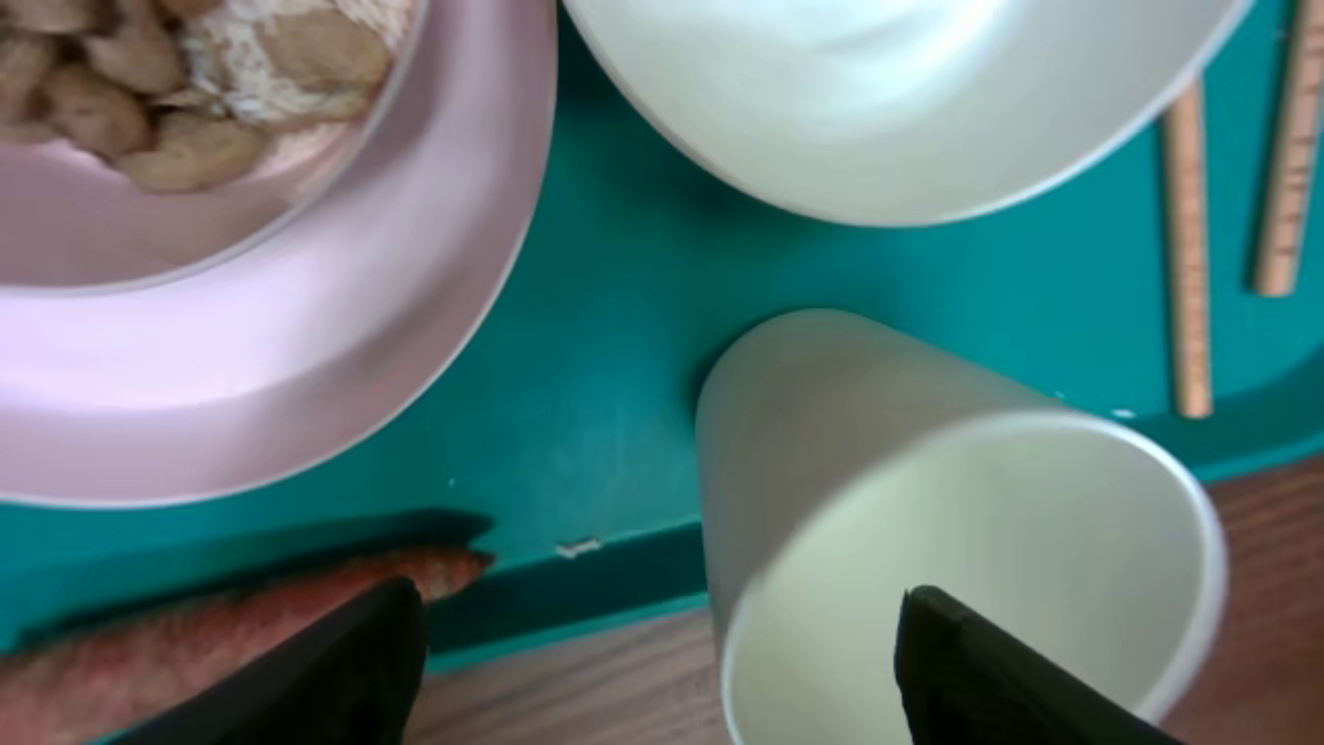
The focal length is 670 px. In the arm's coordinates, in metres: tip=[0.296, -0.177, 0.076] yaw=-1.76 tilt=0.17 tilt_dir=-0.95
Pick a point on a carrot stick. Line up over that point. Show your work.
Carrot stick: at (209, 640)
Spot straight below the gripper: (625, 407)
Offset right in the image ≈ -0.100 m
Offset up in the image ≈ -0.049 m
Image right, in the arm's axes = (cos(yaw), sin(yaw)) = (cos(-1.76), sin(-1.76)) = (-0.188, -0.982)
Image up, in the arm's axes = (-sin(yaw), cos(yaw)) = (0.982, -0.188)
Move = offset right · image right + offset up · image up = -0.100 · (-0.188, -0.982) + (-0.049) · (0.982, -0.188) = (-0.029, 0.107) m
New position = tip + move = (0.296, -0.177) + (-0.029, 0.107) = (0.267, -0.070) m
Length of the move = √((-0.029)² + 0.107²) = 0.111 m
Lined up before the move (within 0.02 m)? 0.111 ≥ 0.02, so no
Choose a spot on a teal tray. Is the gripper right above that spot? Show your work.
Teal tray: at (603, 443)
Spot straight below the gripper: (625, 407)
Offset right in the image ≈ -0.006 m
Offset up in the image ≈ -0.010 m
Image right, in the arm's axes = (cos(yaw), sin(yaw)) = (cos(-1.76), sin(-1.76)) = (-0.188, -0.982)
Image up, in the arm's axes = (-sin(yaw), cos(yaw)) = (0.982, -0.188)
Move = offset right · image right + offset up · image up = -0.006 · (-0.188, -0.982) + (-0.010) · (0.982, -0.188) = (-0.009, 0.008) m
New position = tip + move = (0.296, -0.177) + (-0.009, 0.008) = (0.287, -0.169) m
Length of the move = √((-0.009)² + 0.008²) = 0.012 m
Lined up (within 0.02 m)? 0.012 < 0.02, so yes
